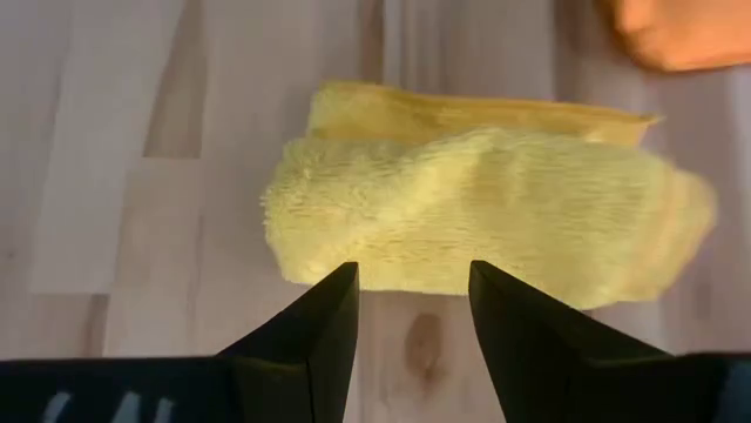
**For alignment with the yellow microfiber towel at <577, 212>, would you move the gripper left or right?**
right

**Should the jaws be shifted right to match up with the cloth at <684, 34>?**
yep

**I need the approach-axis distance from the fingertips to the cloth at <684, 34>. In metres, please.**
roughly 0.100m

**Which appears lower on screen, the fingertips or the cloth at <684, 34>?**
the fingertips

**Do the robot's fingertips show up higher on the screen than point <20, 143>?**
nope

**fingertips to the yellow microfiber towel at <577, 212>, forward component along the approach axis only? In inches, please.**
roughly 1.3in

